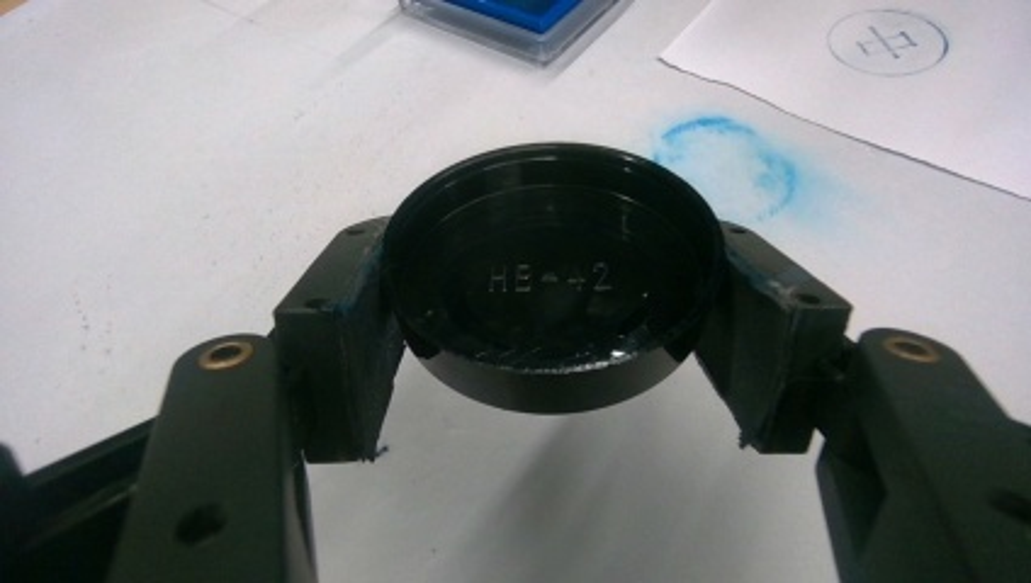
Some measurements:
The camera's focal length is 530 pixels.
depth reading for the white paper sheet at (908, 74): 18.6 cm.
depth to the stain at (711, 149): 18.0 cm.
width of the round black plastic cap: 5.5 cm.
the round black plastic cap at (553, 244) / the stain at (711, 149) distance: 10.6 cm.
